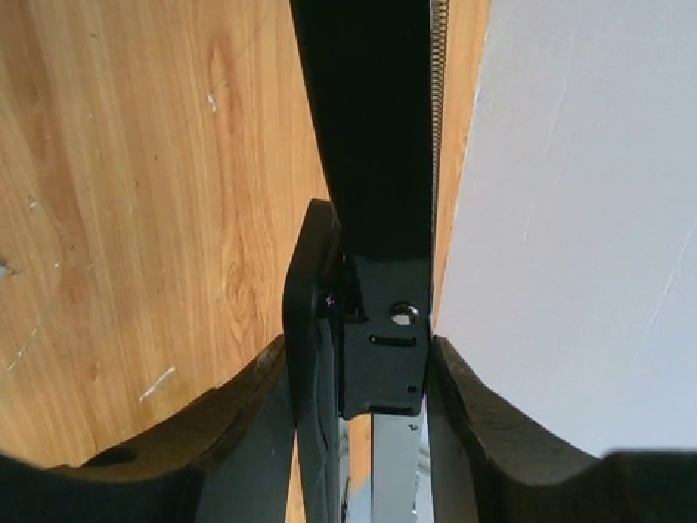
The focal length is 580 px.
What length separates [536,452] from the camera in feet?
0.243

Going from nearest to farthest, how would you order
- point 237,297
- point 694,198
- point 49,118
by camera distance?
point 49,118 → point 237,297 → point 694,198

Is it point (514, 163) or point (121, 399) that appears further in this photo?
point (514, 163)

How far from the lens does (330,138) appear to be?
0.095 m

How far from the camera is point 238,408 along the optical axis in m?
0.097

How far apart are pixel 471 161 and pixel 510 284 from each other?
0.485 feet

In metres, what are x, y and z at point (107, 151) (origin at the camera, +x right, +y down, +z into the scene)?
(-0.102, -0.047, 0.251)

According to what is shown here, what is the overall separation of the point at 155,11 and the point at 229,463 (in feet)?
0.735

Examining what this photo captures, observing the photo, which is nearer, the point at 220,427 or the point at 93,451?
the point at 220,427

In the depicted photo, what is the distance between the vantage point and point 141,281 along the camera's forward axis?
0.293 m

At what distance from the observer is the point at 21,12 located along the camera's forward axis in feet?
0.673

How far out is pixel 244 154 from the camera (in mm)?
324

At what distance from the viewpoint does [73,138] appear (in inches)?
9.31

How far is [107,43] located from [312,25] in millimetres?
184

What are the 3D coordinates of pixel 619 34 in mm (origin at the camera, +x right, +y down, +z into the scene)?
(232, -194, 479)

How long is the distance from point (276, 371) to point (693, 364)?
1.883 feet

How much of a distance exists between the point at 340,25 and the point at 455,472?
0.066m

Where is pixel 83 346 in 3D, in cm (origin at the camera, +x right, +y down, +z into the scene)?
(-12.4, 4.0, 27.6)

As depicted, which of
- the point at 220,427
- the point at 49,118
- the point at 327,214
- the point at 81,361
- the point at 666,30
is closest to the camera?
the point at 220,427

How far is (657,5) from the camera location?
0.453 metres

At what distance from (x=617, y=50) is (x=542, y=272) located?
0.777ft

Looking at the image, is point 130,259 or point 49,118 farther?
point 130,259

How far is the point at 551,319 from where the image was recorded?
63.5 centimetres
